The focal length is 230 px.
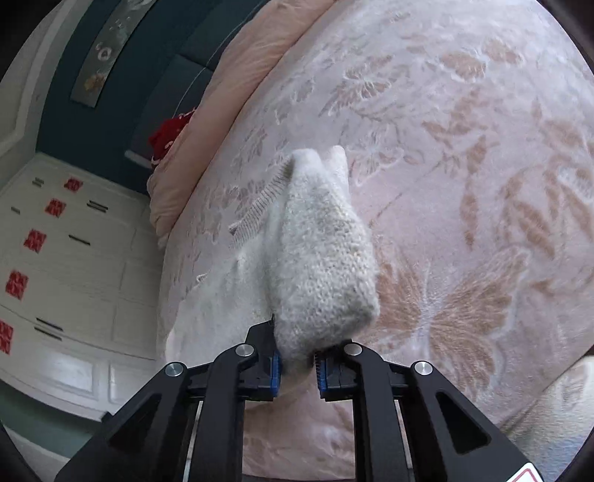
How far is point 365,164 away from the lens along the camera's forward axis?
0.20 meters

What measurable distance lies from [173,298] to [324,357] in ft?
2.23

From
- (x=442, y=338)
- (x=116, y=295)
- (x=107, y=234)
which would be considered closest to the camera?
(x=442, y=338)

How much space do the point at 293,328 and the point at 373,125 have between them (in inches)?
8.38

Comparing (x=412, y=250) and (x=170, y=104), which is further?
(x=170, y=104)

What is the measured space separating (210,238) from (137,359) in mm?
1151

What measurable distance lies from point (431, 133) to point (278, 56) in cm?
95.3

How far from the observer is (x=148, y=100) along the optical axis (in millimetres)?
1256

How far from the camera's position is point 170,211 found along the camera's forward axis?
3.289 ft

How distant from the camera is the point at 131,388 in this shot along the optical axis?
2.708 feet

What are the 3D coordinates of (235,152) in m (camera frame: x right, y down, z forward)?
(-0.170, -0.245, 0.589)

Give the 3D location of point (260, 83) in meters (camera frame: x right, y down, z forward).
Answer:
(-0.150, -0.658, 0.789)

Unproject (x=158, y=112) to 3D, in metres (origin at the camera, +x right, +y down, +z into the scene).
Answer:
(-1.068, -1.008, 1.348)

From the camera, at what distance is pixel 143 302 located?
1.29 metres

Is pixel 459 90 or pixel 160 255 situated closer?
pixel 459 90

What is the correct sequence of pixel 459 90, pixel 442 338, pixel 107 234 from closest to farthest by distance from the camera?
pixel 442 338 → pixel 459 90 → pixel 107 234

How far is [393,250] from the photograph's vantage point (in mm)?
152

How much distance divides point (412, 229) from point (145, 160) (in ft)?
6.95

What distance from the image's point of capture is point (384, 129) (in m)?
0.20

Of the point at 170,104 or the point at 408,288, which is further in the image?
the point at 170,104

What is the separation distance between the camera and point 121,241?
146.1 cm

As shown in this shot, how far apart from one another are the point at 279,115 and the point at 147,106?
162.0 centimetres

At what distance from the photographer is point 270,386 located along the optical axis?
62 millimetres
